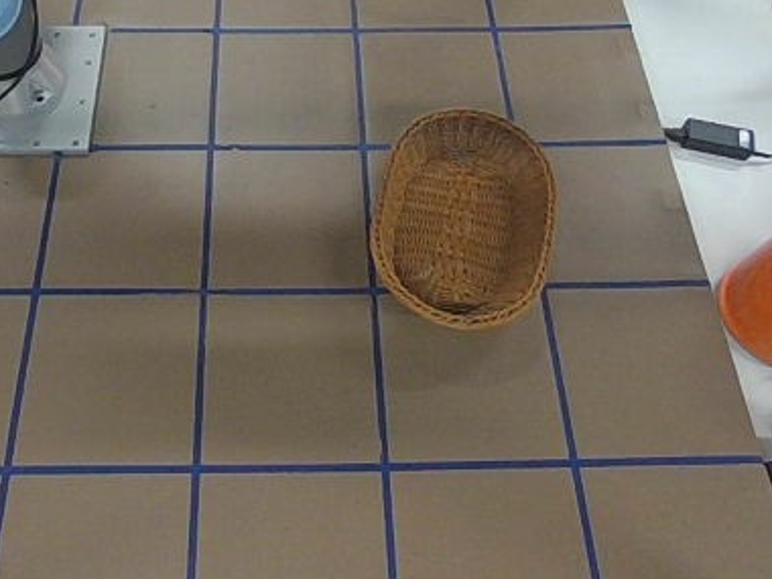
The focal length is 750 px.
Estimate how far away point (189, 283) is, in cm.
106.9
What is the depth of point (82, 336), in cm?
103.3
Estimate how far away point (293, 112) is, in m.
1.218
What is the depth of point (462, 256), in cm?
106.8
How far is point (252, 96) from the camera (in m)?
1.234
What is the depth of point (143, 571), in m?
0.891
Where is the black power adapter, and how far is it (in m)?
(701, 137), 1.254 m
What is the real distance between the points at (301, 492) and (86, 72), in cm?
73.6
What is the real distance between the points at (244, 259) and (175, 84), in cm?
34.0
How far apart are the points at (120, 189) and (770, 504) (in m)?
0.958
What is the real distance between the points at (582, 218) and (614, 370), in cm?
22.9
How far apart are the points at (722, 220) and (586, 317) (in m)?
0.349
